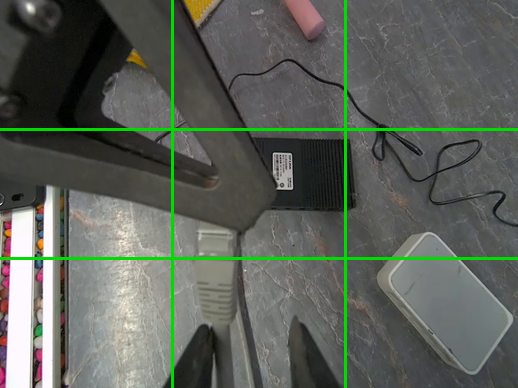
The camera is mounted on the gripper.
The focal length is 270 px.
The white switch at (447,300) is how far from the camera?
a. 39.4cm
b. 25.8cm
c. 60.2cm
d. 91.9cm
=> b
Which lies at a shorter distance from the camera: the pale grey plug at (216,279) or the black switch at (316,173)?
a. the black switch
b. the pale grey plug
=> b
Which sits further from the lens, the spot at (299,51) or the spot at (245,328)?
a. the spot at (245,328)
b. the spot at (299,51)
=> b
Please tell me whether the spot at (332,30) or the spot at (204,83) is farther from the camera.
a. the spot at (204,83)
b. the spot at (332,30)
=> b
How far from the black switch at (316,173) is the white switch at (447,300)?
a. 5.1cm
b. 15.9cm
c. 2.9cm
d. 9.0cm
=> b
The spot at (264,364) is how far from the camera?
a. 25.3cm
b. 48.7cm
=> a
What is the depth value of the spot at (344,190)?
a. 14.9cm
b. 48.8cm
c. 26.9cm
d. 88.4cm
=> c
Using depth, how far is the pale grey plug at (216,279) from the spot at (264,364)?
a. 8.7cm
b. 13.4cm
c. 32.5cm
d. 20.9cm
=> d
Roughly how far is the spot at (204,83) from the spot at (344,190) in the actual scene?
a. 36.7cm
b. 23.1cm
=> b
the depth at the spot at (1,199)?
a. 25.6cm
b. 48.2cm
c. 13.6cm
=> a
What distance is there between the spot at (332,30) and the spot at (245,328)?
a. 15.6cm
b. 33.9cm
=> b
